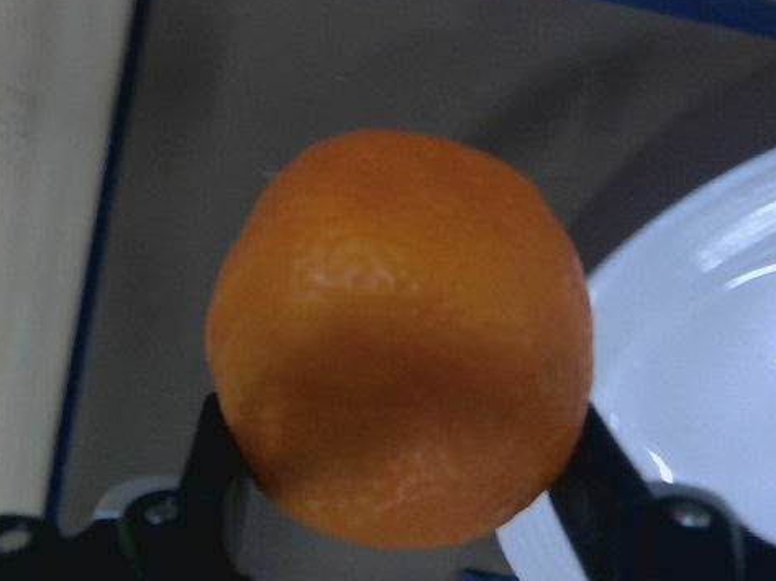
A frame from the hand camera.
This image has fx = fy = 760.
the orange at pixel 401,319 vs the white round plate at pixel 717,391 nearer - The orange
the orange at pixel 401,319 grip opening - 7.0cm
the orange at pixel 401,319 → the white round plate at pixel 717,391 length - 18.6cm
